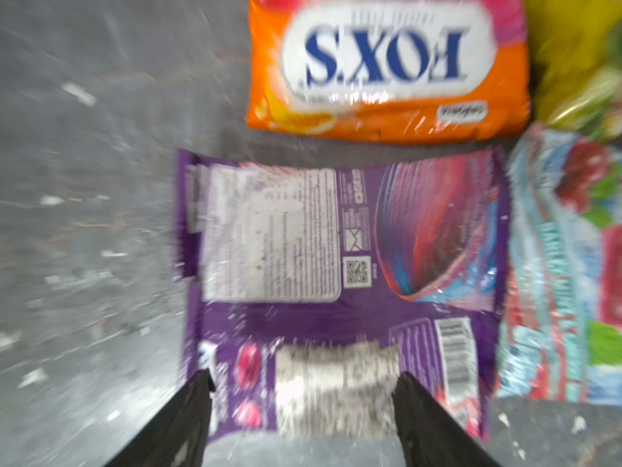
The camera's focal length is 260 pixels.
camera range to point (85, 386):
14 centimeters
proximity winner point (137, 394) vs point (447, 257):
Point (447, 257)
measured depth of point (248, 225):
11 centimeters
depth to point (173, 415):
7 centimeters
